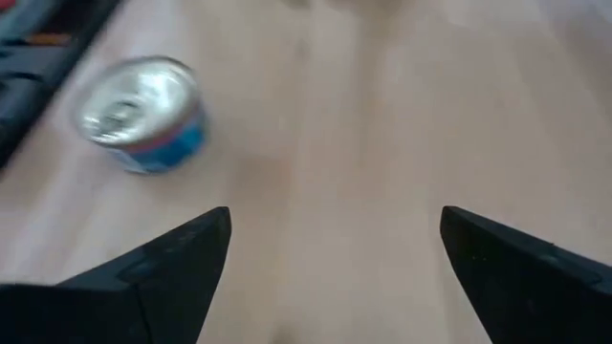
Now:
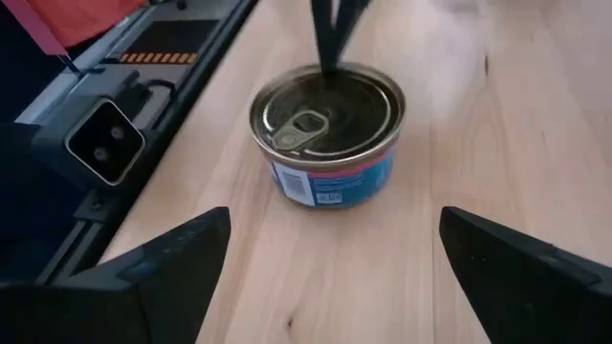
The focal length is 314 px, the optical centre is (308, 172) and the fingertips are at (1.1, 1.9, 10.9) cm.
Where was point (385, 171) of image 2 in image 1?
[195, 137]
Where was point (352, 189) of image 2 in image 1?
[169, 156]
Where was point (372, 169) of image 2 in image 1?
[179, 139]
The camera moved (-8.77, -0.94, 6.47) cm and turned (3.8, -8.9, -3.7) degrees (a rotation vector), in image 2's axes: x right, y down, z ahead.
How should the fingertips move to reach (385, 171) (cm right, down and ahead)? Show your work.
Match in image 1: (195, 137)
Lens distortion: small
Without the rotation = (195, 137) rotated by (-3.8, 8.9, 3.7) degrees = (250, 154)
Shift in x = 250 - 385 = -135 px
Pixels from centre = 250 - 308 = -58 px
Depth = (focal length * move right - pixels from centre * move ahead) / shift = (314 * (-8.77) - (-58) * 6.47) / (-135) = (-2753.78 - (-375.26)) / (-135) = -2378.52 / (-135) = 17.6 cm
Right of the camera = (x - centre x) * depth / focal length = (385 - 308) * 17.6 / 314 = 4.3 cm
Down from the camera = (y - centre y) * depth / focal length = (171 - 172) * 17.6 / 314 = -0.1 cm
Offset = (right, down, depth) - fingertips = (4.3, -0.1, 17.6) - (1.1, 1.9, 10.9) = (3.2, -2.0, 6.7) cm
Between the fingers? no
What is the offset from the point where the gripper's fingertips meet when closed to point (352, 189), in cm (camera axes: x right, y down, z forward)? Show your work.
Match in image 1: (169, 156)
Lens distortion: small
Without the rotation = (169, 156) rotated by (-3.8, 8.9, 3.7) degrees = (225, 170)
Shift in x = 225 - 352 = -127 px
Pixels from centre = 225 - 308 = -83 px
Depth = (focal length * move right - pixels from centre * move ahead) / shift = (314 * (-8.77) - (-83) * 6.47) / (-127) = (-2753.78 - (-537.01)) / (-127) = -2216.77 / (-127) = 17.5 cm
Right of the camera = (x - centre x) * depth / focal length = (352 - 308) * 17.5 / 314 = 2.5 cm
Down from the camera = (y - centre y) * depth / focal length = (189 - 172) * 17.5 / 314 = 0.9 cm
Offset = (right, down, depth) - fingertips = (2.5, 0.9, 17.5) - (1.1, 1.9, 10.9) = (1.4, -1.0, 6.6) cm
Between the fingers? no
